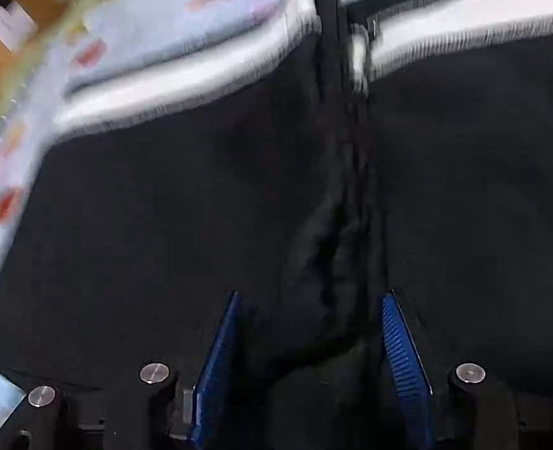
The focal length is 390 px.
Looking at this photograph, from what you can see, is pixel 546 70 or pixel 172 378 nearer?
pixel 172 378

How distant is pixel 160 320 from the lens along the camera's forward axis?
6.19 inches

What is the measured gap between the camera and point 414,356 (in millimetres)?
84

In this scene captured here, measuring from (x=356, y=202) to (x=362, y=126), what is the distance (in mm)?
36

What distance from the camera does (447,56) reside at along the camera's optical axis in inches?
5.98

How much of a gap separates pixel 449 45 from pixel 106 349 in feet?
0.70

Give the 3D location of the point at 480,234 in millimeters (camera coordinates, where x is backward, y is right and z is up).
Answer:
(-118, 68, -4)

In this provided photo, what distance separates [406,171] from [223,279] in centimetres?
8.2

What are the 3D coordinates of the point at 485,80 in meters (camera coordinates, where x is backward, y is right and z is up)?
(-0.138, 0.086, 0.060)

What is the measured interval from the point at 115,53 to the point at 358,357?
0.45 meters

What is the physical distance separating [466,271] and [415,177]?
41 millimetres

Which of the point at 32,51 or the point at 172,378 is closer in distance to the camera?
the point at 172,378

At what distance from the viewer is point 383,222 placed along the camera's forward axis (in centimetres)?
13.4

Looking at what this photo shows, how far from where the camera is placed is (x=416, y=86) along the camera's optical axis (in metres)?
0.15

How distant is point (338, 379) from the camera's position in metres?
0.11

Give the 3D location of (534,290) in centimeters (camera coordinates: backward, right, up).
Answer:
(-10.2, 8.0, -2.2)

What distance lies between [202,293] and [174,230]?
39mm

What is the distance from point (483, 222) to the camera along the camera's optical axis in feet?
0.39

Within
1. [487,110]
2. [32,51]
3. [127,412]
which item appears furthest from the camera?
[32,51]

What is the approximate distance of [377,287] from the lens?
0.12 m

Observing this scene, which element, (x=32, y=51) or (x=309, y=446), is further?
(x=32, y=51)

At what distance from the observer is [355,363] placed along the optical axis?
114 mm

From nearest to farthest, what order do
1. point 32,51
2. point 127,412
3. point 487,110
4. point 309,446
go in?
point 127,412, point 309,446, point 487,110, point 32,51
